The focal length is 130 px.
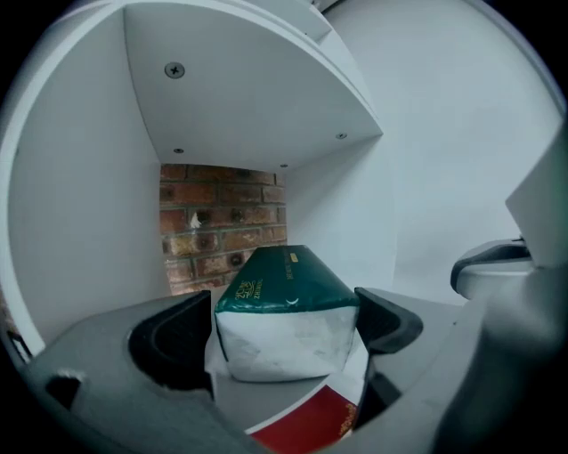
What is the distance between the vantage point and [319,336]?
0.07m

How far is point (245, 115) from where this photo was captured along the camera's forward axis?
0.11 metres

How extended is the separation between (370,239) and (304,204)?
147mm

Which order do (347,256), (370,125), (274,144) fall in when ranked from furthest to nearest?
(347,256) > (274,144) > (370,125)

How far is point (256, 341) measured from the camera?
7.0 centimetres

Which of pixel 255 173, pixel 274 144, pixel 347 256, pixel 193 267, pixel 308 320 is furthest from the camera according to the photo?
pixel 255 173

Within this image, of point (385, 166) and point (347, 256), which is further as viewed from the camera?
point (347, 256)

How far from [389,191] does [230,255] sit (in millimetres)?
358

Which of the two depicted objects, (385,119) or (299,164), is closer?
(385,119)

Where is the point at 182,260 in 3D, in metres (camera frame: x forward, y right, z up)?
(0.266, -0.236, -0.078)

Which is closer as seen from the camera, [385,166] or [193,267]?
[385,166]

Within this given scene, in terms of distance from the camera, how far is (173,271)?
25.2 cm

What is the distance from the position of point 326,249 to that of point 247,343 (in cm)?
20.1

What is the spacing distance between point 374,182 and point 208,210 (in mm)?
337

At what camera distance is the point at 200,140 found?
13.9cm

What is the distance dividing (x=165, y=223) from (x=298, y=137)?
316 mm

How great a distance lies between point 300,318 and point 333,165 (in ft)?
0.72

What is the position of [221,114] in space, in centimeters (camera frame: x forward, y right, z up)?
(10.4, -6.3, 11.3)

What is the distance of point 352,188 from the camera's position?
18.5cm

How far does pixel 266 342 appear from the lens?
0.230 feet

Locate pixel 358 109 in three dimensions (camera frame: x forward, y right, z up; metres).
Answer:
(0.101, 0.077, 0.121)

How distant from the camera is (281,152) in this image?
20.3 cm

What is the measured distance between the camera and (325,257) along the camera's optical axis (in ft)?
0.80
